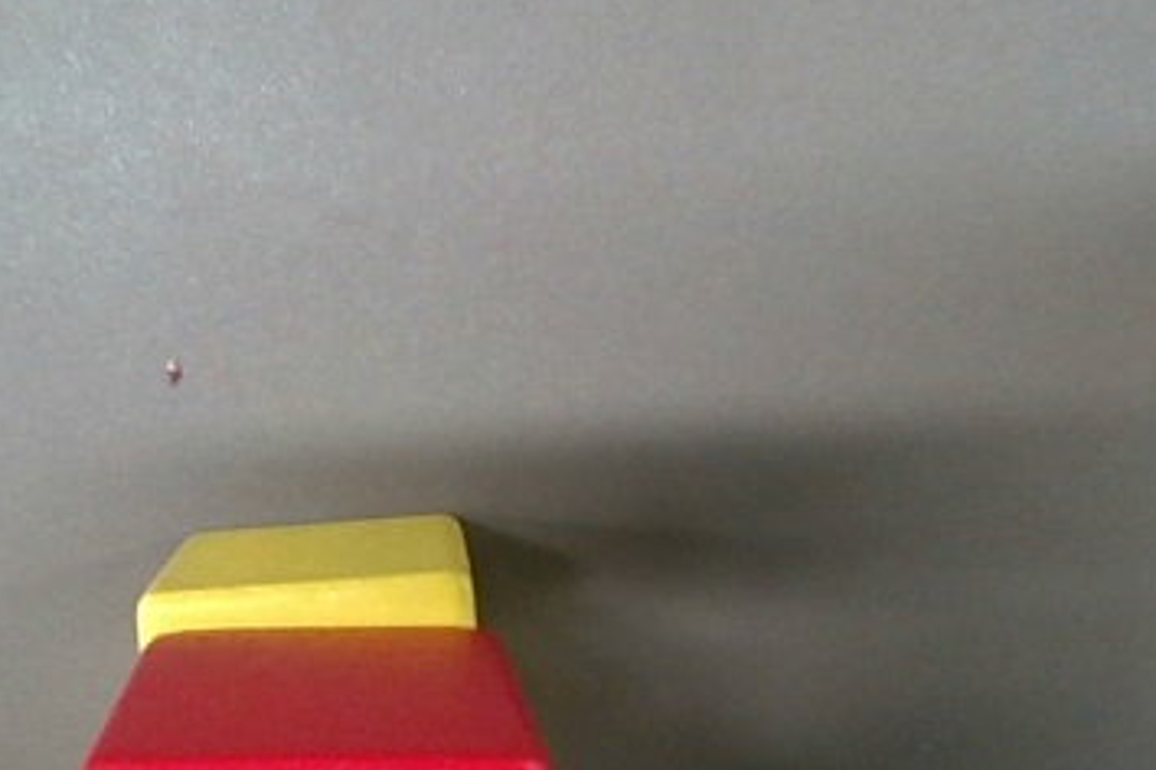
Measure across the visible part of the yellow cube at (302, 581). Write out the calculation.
Real span ≈ 4.9 cm
Opposite edges: (145, 592), (470, 570)
Span in the image = √((470 - 145)² + (592 - 570)²) = 326 px
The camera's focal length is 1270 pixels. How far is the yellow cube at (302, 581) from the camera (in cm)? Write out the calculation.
Distance from the camera = focal length × real span / span in the image = 1270 × 4.9 / 326 = 19.1 cm
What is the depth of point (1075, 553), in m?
0.23
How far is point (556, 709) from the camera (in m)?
0.23
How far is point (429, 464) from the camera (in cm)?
22.5
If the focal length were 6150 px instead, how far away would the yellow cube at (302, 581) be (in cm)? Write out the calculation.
Distance from the camera = focal length × real span / span in the image = 6150 × 4.9 / 326 = 92.4 cm
